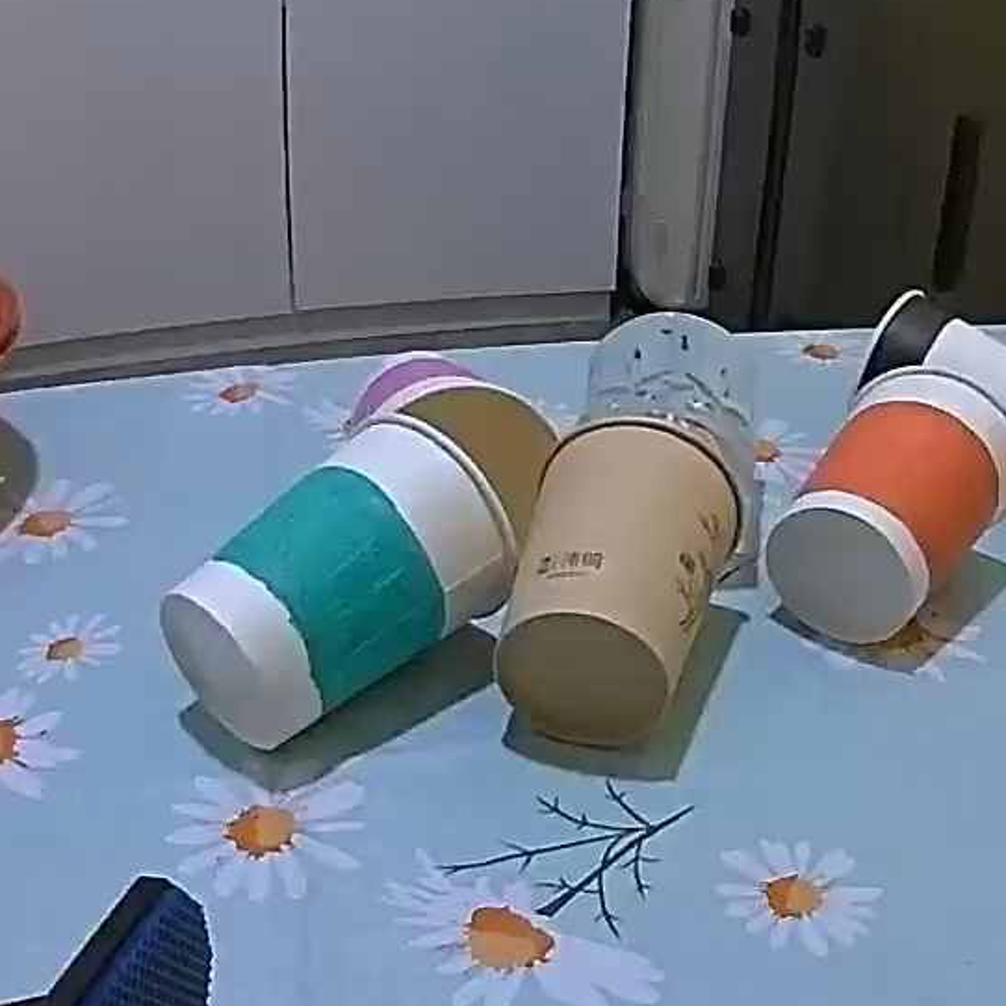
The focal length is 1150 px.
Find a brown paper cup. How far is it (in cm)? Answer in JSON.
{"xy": [633, 528], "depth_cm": 33.2}
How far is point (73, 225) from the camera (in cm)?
143.9
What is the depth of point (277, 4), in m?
1.375
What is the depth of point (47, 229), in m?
1.427
